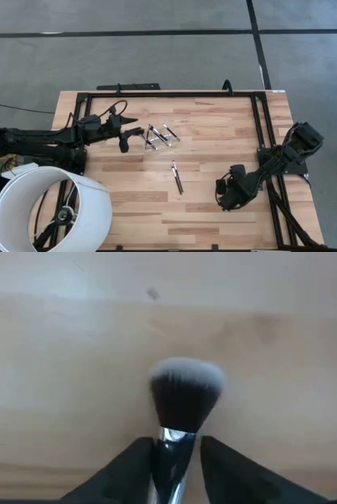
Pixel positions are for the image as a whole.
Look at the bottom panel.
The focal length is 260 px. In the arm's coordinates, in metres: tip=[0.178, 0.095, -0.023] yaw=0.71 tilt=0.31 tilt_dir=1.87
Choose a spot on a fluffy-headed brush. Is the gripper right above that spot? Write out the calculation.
Fluffy-headed brush: pixel (185, 398)
Going straight down, the gripper lands at: (175, 443)
Error right in the image ≈ 0.000 m
Error up in the image ≈ 0.020 m
Image right, in the arm's axes = (cos(yaw), sin(yaw)) = (cos(0.71), sin(0.71)) = (0.758, 0.652)
Image up, in the arm's axes = (-sin(yaw), cos(yaw)) = (-0.652, 0.758)
Move = error right × image right + error up × image up = 0.000 × (0.758, 0.652) + 0.020 × (-0.652, 0.758) = (-0.013, 0.015) m
Goal = tip + move = (0.178, 0.095) + (-0.013, 0.015) = (0.165, 0.110) m
Distance to move = √((-0.013)² + 0.015²) = 0.01985 m
Lined up (within 0.02 m)? 0.01985 < 0.02, so yes
